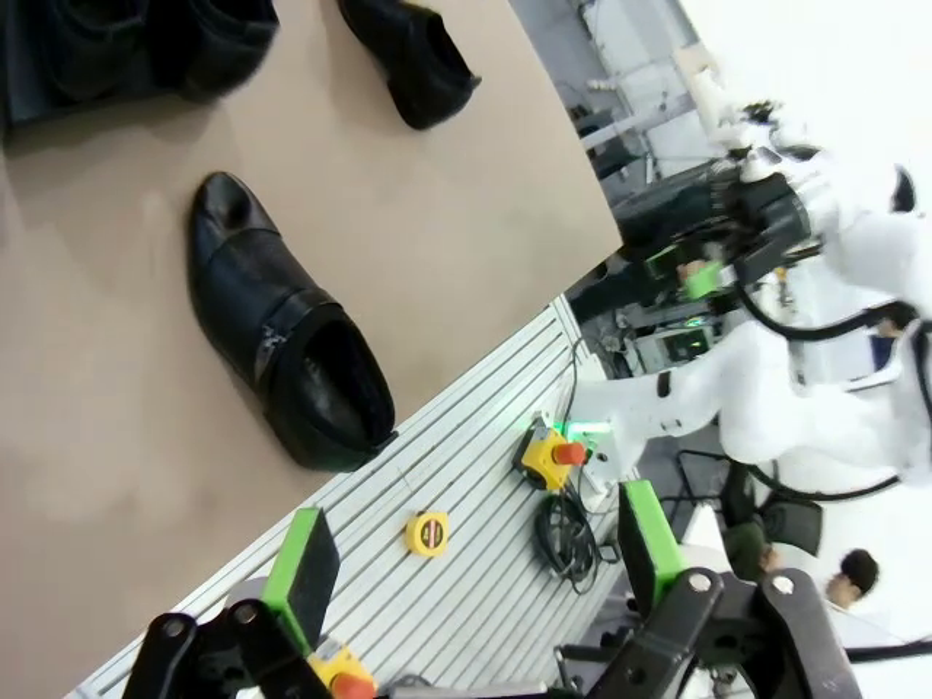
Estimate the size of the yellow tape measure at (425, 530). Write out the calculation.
Real size ≈ 6.1 cm
Edges: (425, 511), (425, 557)
Size in pixels = 557 - 511 = 46 px
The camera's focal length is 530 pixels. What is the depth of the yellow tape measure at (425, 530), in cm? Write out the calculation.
Depth = focal length * real size / size in pixels = 530 * 6.1 / 46 = 70.3 cm
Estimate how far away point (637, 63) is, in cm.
342.4
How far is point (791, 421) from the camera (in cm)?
66.0
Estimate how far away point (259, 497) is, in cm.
40.6
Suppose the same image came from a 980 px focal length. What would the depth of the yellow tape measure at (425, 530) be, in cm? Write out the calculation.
Depth = focal length * real size / size in pixels = 980 * 6.1 / 46 = 130.0 cm
